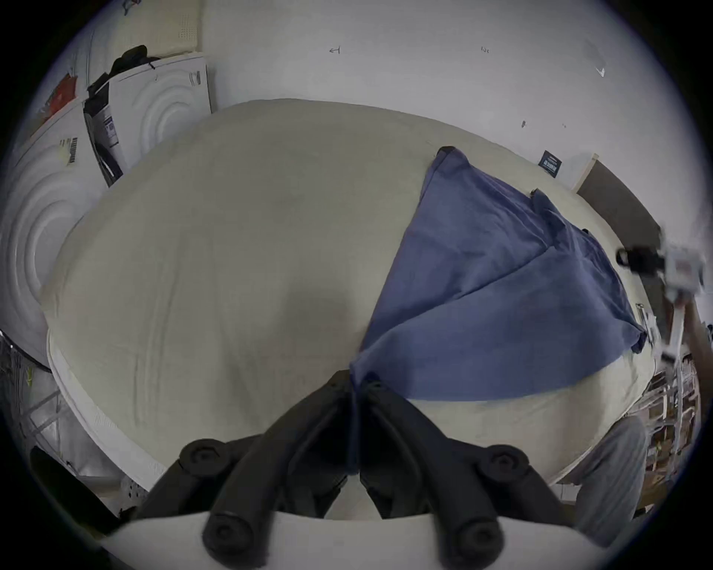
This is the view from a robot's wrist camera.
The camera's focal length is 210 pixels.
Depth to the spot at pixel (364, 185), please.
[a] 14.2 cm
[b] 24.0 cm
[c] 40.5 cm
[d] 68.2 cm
b
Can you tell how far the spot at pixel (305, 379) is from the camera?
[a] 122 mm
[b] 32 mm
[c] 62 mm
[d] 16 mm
a
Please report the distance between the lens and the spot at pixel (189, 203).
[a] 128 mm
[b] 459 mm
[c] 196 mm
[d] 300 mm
c
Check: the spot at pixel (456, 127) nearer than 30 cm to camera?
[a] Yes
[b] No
b
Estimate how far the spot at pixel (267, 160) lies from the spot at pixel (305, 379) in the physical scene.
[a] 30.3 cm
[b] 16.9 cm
a
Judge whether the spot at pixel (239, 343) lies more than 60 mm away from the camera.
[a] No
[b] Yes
b
